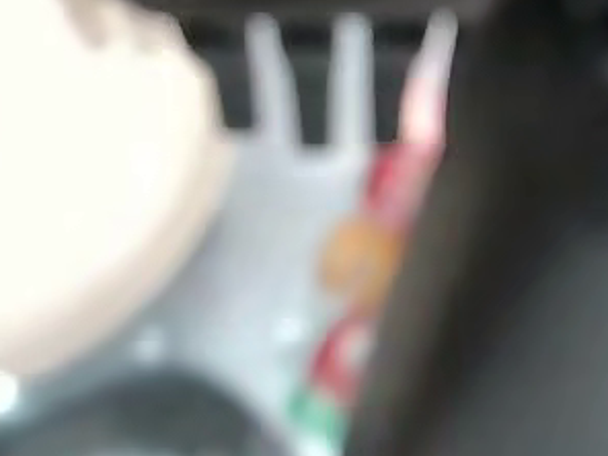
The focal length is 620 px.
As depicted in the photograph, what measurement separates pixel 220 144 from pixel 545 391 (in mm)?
205

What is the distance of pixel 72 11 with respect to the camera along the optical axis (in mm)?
193

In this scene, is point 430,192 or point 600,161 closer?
point 600,161

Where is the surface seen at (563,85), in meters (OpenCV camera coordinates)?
(0.021, -0.011, 0.048)

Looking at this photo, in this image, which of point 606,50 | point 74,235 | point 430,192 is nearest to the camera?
point 606,50

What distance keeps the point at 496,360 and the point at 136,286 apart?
21.2 centimetres

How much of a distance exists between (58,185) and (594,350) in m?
0.20

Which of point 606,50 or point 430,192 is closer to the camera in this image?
point 606,50

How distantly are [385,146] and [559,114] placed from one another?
0.11 metres

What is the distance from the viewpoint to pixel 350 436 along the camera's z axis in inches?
3.67

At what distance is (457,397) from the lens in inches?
2.86

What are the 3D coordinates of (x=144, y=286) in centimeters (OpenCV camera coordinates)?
(-6.4, 2.3, 25.9)

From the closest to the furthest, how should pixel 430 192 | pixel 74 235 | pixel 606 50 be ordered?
1. pixel 606 50
2. pixel 430 192
3. pixel 74 235

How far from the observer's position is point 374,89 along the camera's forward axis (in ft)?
0.48

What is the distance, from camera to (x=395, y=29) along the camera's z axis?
122mm

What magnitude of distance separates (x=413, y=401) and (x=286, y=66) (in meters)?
0.08

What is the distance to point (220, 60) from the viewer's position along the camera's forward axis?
134 mm

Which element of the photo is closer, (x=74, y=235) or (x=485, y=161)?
(x=485, y=161)

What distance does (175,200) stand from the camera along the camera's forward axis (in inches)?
10.06

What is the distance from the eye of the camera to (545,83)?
0.162 feet

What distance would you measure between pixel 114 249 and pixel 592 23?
0.23 meters

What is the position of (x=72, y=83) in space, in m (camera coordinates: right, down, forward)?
(-0.074, -0.047, 0.207)

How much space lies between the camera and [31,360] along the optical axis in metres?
0.24
